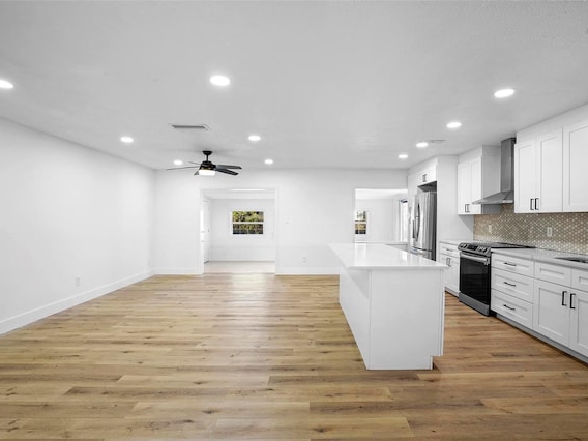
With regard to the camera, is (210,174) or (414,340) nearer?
(414,340)

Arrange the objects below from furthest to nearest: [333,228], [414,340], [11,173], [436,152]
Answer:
[333,228] → [436,152] → [11,173] → [414,340]

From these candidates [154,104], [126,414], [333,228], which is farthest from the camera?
[333,228]

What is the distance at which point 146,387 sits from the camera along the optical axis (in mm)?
2361

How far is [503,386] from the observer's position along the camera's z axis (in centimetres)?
225

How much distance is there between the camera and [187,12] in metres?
1.67

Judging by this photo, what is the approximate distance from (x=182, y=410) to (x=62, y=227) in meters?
3.63

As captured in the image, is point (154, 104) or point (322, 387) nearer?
point (322, 387)

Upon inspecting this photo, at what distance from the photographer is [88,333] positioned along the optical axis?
11.5 ft

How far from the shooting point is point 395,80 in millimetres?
2403

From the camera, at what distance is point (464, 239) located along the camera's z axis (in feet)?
17.1

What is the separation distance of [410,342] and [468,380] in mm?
514

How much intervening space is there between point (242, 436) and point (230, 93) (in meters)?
2.67

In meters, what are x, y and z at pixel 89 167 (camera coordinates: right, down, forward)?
(-3.30, -0.86, 4.96)

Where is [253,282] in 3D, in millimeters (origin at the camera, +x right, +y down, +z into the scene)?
(-848, 1300, 6270)

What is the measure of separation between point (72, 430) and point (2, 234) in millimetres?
2768

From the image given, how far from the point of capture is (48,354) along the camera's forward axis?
9.77 feet

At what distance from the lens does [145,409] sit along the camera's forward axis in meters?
2.10

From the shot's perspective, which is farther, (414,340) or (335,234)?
(335,234)

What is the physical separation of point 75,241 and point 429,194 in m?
5.91

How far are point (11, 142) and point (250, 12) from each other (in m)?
3.67

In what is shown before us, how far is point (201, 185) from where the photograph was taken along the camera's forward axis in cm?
702

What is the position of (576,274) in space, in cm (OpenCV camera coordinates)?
(258, 50, 256)
